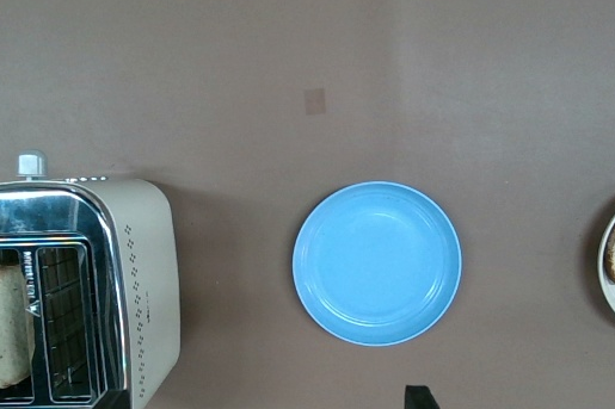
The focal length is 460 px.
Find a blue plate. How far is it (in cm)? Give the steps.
Pixel: (376, 253)
Edge pixels: (293, 264), (461, 264)
Size in the image = 461 - 293 = 168 px
Physical size: about 19.9 cm
Distance from the camera = focal length * physical size / size in the image = 460 * 19.9 / 168 = 54.5 cm
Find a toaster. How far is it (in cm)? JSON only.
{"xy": [90, 239], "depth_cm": 38.8}
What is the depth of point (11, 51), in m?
0.548
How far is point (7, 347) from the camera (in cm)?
39.5
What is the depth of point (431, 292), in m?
0.561
